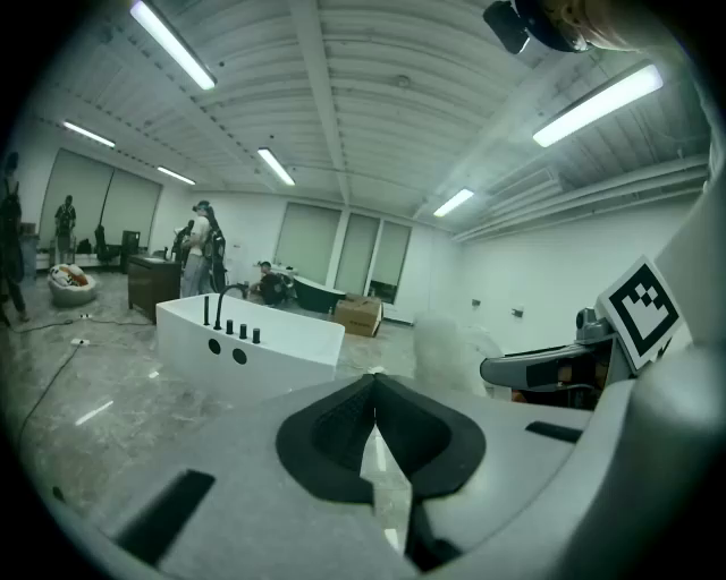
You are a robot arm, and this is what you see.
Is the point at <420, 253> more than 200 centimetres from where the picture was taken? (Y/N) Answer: Y.
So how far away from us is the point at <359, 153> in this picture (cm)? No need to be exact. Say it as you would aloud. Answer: Two hundred twenty-four centimetres.
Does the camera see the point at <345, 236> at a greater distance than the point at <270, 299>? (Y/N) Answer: Y.
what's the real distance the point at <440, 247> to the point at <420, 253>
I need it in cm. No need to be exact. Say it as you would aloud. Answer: Fifty-nine centimetres.
